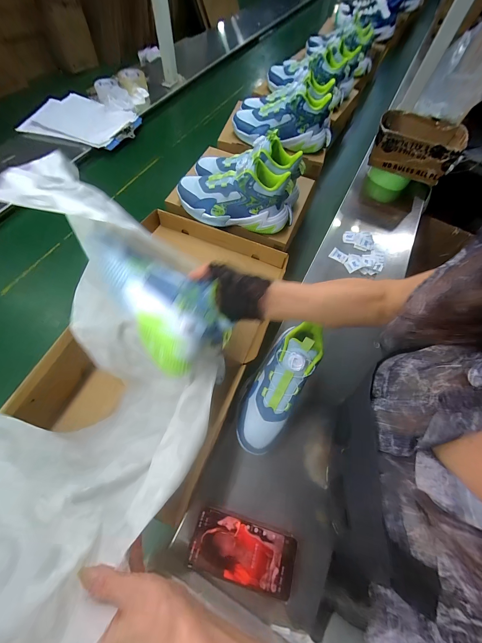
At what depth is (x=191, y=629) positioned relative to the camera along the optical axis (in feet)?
0.730

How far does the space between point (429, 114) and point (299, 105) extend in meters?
0.495

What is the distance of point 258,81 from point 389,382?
1929mm

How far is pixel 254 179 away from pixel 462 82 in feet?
2.564

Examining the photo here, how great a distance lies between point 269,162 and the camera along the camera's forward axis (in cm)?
51.5

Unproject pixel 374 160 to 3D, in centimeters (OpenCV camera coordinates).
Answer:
(42.6, -51.2, 78.1)

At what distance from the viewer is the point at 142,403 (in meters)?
0.473

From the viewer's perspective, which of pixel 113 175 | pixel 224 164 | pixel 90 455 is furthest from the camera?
pixel 113 175

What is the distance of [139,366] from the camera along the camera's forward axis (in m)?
0.459

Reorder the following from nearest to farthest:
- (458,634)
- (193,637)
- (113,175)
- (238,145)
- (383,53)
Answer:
1. (458,634)
2. (193,637)
3. (238,145)
4. (113,175)
5. (383,53)

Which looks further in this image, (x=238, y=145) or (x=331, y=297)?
(x=238, y=145)

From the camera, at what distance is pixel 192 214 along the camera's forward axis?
1.865 feet

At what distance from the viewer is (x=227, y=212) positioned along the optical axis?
0.541m

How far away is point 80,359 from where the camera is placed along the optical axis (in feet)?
1.636

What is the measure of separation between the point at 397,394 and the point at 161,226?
1.896 feet

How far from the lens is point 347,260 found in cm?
66.7

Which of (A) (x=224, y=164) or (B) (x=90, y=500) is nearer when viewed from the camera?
(B) (x=90, y=500)

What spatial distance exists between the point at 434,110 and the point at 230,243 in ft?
2.778

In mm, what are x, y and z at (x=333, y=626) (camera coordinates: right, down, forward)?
(161, 532, 428)

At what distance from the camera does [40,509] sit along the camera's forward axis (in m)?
0.240

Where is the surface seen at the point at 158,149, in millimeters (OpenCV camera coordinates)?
(-331, -689, 982)

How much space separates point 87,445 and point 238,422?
247mm

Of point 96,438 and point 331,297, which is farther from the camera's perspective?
point 96,438
